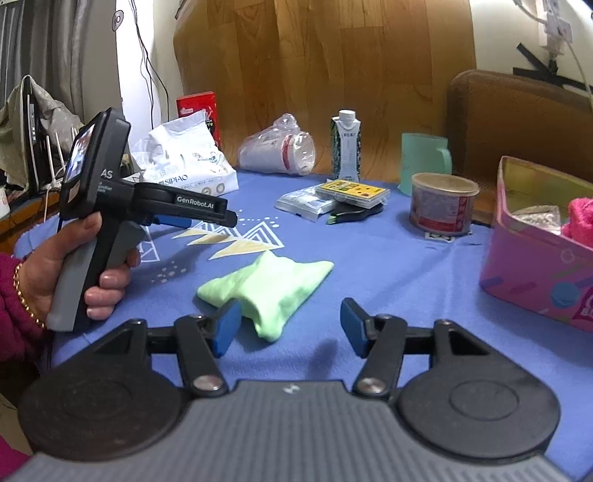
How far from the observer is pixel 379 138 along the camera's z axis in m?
0.52

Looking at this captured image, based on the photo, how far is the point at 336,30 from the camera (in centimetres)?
44.2

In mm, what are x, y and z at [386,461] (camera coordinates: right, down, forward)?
(17, 39, 34)

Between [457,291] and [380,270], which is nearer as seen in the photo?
[457,291]

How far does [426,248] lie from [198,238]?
255 millimetres

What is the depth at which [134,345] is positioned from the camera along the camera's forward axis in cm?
6.6

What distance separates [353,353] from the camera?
0.525ft

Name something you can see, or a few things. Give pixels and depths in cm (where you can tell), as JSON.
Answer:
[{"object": "blue tablecloth", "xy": [389, 282], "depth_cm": 21.9}, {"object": "glossy pink box", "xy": [533, 274]}]

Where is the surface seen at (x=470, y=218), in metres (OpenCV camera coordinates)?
(0.213, -0.021, 0.273)

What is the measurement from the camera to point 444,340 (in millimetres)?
73

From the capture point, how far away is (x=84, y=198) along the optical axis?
15.3 centimetres

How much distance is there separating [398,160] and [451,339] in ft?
1.64

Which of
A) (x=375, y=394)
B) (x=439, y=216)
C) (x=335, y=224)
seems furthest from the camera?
(x=335, y=224)

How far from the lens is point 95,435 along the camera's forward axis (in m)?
0.03

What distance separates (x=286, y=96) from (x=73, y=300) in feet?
1.90

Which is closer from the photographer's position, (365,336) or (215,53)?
(365,336)

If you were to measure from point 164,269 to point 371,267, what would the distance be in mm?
204

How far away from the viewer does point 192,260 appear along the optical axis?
273mm
